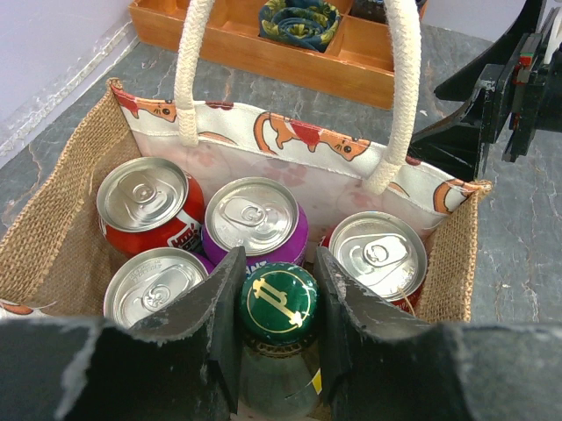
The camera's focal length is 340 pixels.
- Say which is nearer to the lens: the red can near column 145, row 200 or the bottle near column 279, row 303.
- The bottle.
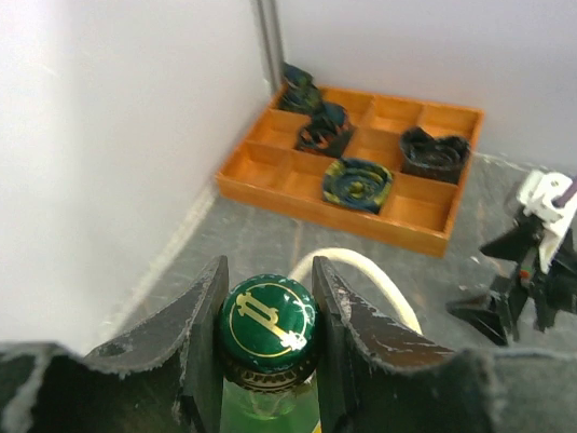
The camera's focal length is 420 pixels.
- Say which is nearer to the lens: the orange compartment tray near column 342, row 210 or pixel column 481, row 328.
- Pixel column 481, row 328.
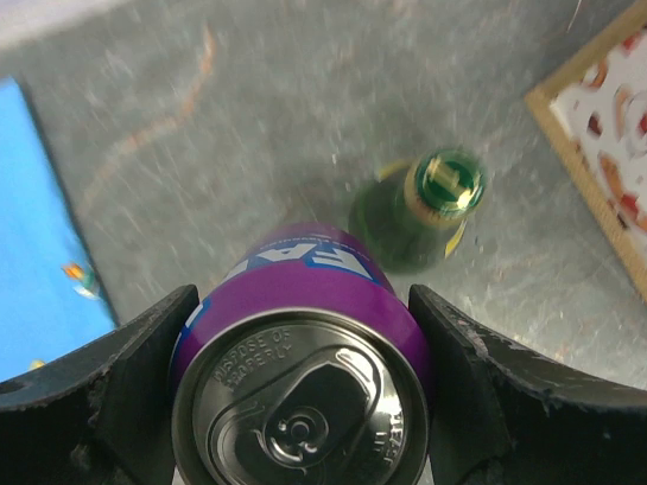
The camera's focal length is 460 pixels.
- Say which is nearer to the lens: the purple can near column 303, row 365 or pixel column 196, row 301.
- The purple can near column 303, row 365.
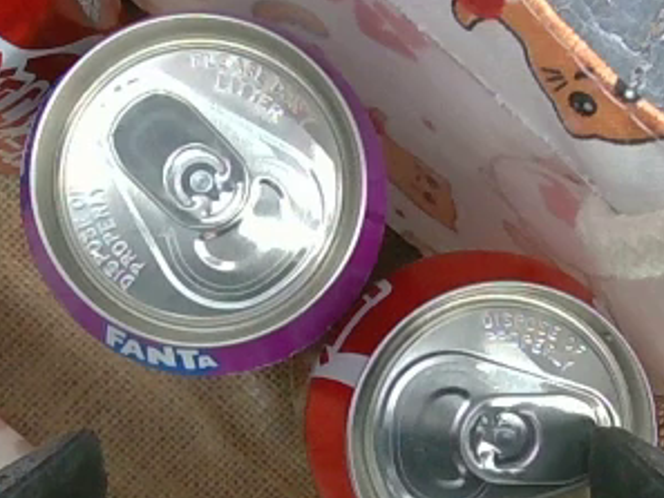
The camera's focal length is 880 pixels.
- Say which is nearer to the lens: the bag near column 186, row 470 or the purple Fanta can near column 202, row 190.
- The purple Fanta can.
